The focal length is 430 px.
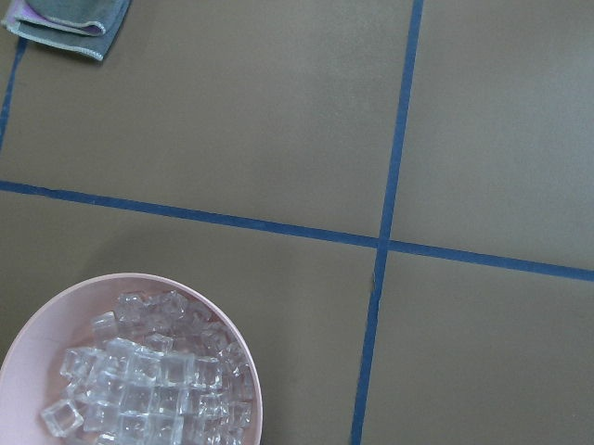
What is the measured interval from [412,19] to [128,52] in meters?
0.295

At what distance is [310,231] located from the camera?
418 mm

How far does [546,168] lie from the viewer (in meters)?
0.414

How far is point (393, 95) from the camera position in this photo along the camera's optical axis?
42.9 centimetres

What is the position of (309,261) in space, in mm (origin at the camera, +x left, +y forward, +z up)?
(-11, 415, -40)

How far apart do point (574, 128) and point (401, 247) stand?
0.678 feet

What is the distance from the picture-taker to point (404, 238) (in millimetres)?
413

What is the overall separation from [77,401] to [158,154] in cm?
23.5

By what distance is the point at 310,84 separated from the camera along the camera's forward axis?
434mm

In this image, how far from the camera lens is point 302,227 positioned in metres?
0.418

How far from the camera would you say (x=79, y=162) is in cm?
43.7

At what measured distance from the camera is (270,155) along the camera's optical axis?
1.405 ft

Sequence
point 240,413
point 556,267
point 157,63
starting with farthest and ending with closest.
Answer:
point 157,63 → point 556,267 → point 240,413

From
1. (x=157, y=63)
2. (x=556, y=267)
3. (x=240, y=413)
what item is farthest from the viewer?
(x=157, y=63)

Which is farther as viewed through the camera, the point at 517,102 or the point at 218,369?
the point at 517,102

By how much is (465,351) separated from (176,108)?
369 mm

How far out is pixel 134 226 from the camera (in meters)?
0.426

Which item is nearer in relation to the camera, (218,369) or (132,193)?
(218,369)

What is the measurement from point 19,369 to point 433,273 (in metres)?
0.360

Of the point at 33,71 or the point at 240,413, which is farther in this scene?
the point at 33,71

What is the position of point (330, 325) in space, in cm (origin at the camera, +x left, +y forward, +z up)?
(-3.1, 40.7, -9.9)

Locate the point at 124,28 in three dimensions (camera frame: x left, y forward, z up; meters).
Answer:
(0.182, 0.450, 0.203)

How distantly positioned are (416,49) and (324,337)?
30.1cm
